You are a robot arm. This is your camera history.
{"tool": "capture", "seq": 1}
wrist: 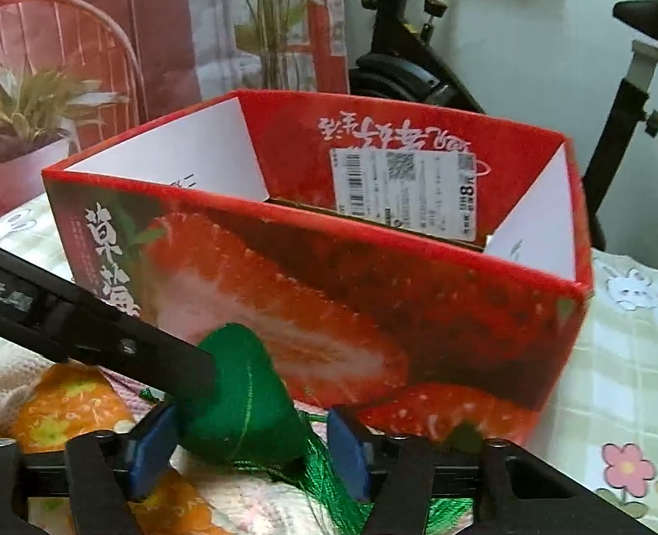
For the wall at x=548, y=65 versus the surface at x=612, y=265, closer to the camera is the surface at x=612, y=265.
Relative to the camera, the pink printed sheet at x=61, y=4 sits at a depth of 50.9 cm.
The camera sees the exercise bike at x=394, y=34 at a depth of 99.1 cm.
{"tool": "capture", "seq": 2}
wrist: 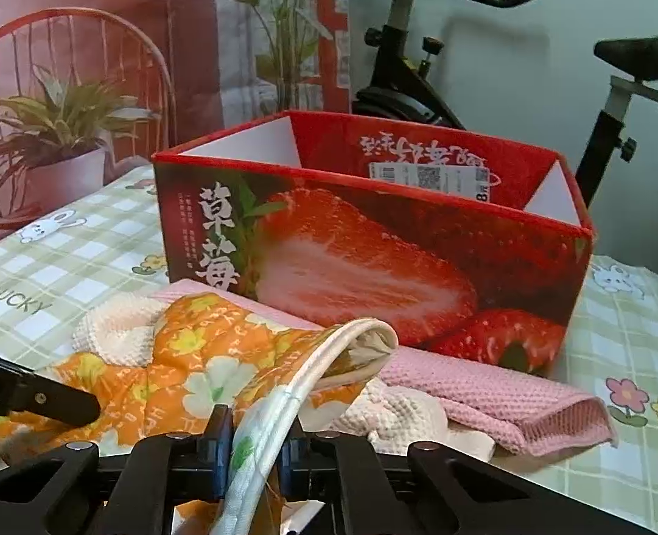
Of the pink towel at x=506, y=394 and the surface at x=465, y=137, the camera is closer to the pink towel at x=506, y=394.
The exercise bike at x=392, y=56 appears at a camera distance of 110.2 cm.
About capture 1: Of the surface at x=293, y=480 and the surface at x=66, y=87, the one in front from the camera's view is the surface at x=293, y=480.
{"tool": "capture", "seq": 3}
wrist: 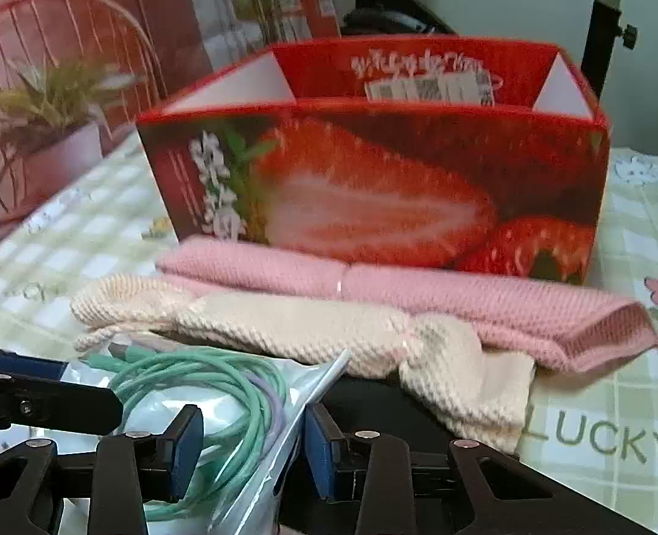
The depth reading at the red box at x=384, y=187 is 25.9 cm.
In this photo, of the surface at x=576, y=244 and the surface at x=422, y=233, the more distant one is the surface at x=422, y=233.
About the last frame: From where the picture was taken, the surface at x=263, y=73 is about 43.9 cm away.
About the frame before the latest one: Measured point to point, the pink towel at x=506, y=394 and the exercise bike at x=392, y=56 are 106.4 cm apart.
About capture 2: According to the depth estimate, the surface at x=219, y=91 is 82.3 cm from the camera.
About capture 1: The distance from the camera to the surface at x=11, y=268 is 8.5 cm.
